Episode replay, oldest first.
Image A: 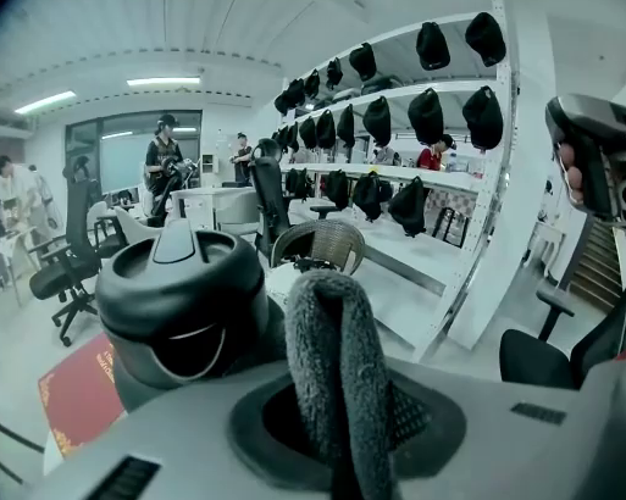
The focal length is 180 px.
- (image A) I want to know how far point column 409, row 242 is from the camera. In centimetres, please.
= 104.8
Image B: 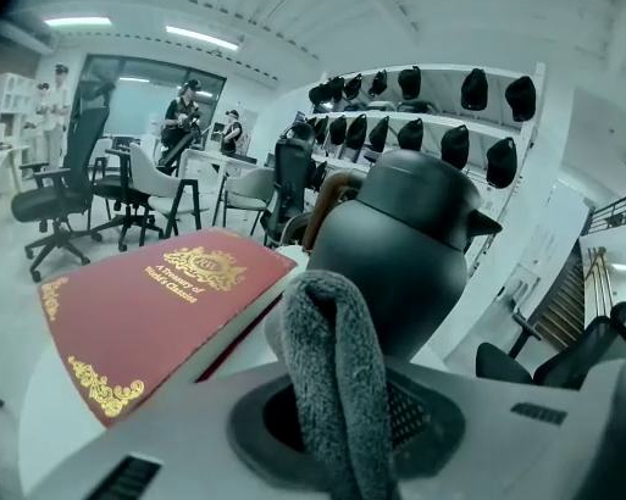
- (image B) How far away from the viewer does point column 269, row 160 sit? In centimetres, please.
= 451.0
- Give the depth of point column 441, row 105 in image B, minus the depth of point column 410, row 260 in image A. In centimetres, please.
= 29.5
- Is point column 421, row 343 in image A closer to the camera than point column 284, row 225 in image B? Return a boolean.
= true
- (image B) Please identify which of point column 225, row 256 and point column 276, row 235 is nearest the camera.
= point column 225, row 256
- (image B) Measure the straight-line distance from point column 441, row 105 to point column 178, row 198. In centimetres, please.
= 209.6
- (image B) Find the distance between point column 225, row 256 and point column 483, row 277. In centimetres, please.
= 144.6
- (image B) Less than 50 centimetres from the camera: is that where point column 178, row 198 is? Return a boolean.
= false
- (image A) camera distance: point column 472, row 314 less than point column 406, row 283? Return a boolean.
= true
